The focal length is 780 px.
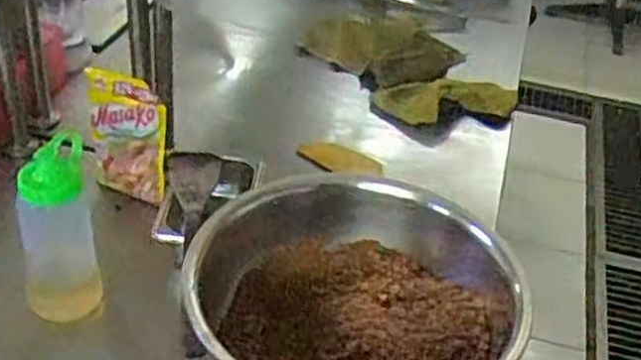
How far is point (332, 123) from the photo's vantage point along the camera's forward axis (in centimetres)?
134.0

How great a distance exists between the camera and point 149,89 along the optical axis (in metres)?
1.026

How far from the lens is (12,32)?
1.100 metres

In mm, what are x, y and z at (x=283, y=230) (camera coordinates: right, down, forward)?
(-42, 58, 889)

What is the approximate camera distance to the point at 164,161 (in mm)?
1040

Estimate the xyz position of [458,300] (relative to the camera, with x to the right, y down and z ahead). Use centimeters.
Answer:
(15.3, 13.3, 85.8)

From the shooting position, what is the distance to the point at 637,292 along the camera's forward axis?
2351mm

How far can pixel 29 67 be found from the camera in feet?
3.720

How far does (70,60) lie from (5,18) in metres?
0.320

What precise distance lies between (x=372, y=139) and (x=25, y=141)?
54.6 cm

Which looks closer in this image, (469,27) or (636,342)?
(469,27)

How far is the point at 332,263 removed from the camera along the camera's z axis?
0.892 meters

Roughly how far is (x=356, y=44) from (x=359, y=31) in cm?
2.8

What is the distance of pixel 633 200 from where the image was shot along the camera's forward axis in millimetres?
2548

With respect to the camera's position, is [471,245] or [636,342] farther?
[636,342]

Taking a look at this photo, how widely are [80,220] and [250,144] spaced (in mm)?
855

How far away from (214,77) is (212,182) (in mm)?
598

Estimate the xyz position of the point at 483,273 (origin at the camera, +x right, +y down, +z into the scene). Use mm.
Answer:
(188, 108, 893)

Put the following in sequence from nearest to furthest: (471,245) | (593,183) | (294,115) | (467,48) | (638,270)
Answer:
(471,245) < (294,115) < (467,48) < (638,270) < (593,183)

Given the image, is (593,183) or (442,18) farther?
(593,183)

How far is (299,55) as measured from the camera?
151.4 cm

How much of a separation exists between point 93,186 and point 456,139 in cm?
59.3

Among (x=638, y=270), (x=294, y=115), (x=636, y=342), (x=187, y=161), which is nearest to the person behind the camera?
(x=187, y=161)
